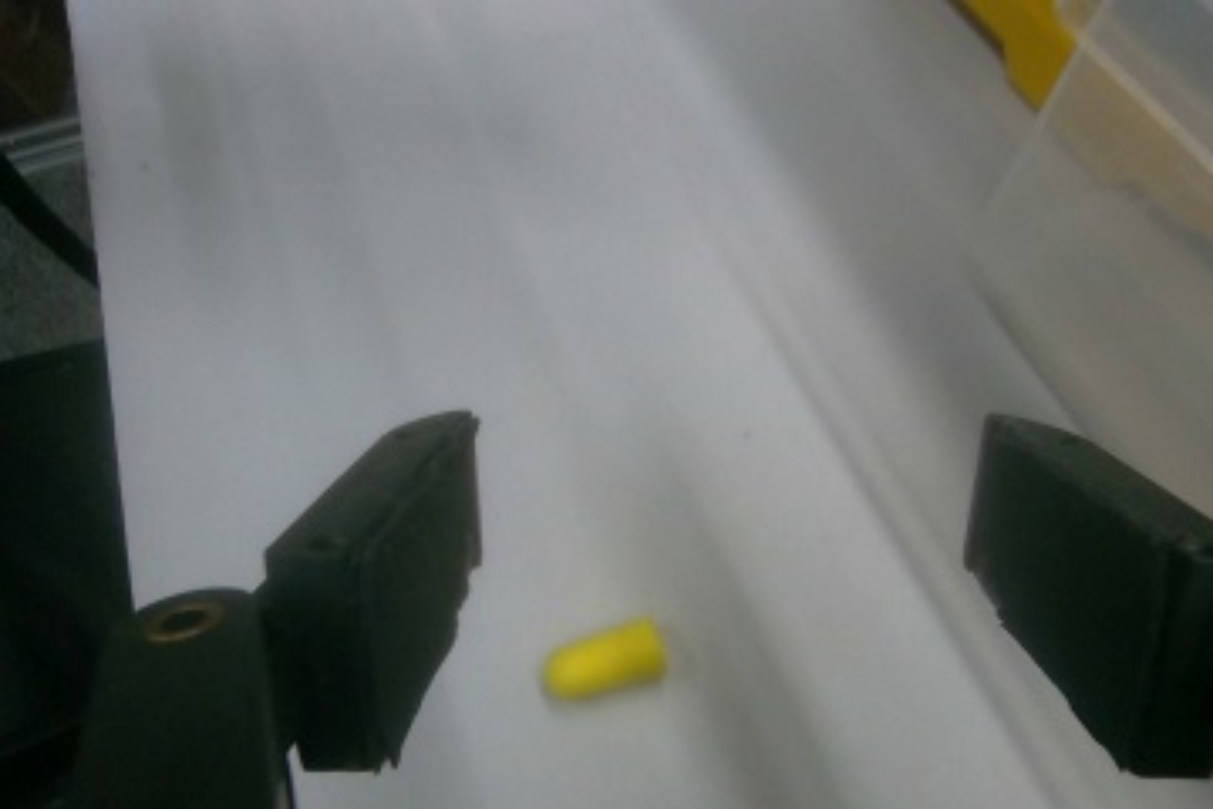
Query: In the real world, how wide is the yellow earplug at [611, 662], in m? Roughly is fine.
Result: ~0.01 meters
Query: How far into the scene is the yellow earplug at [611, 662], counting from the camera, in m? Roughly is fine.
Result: ~0.15 meters
